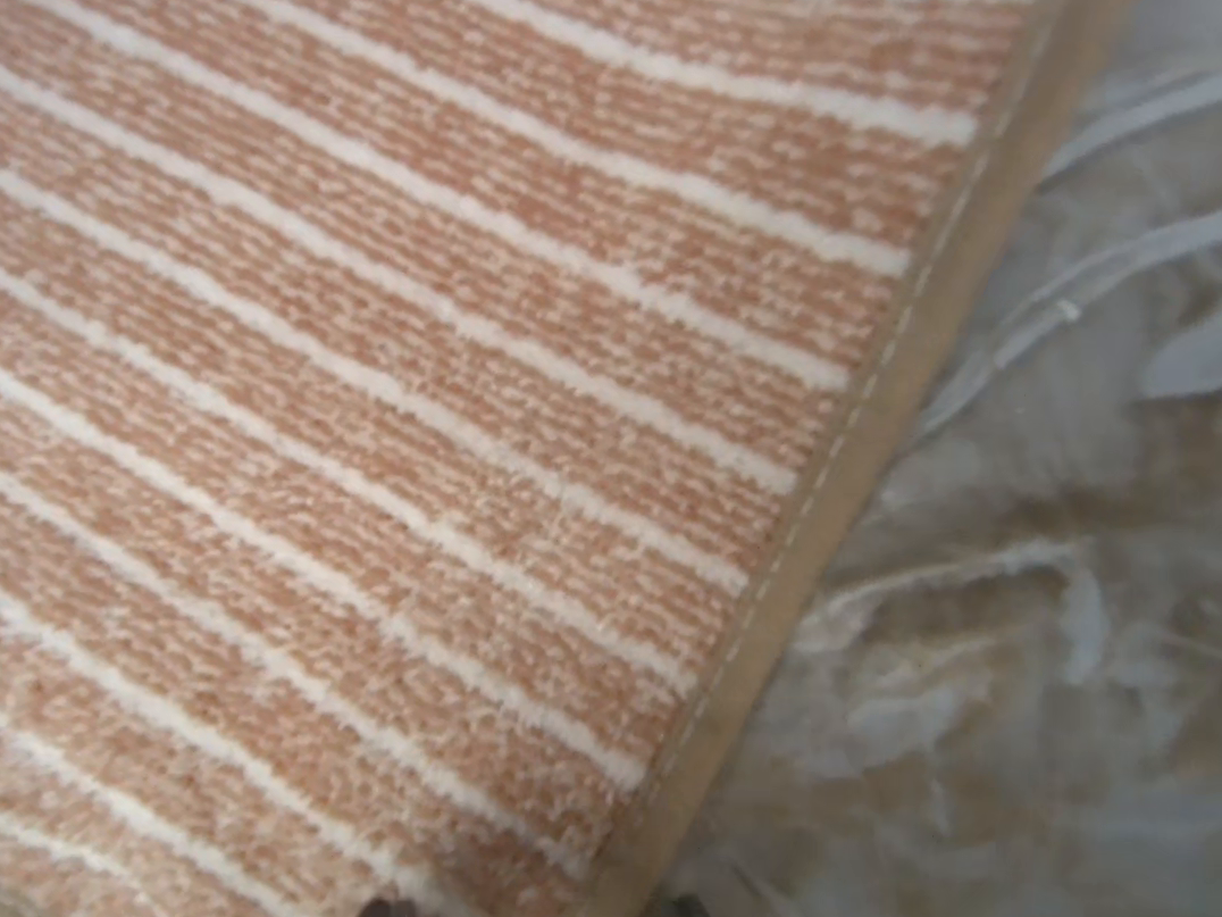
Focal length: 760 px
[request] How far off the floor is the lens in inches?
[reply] Around 4.1 in.
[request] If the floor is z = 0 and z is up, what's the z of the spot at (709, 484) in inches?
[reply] Around 0.0 in.
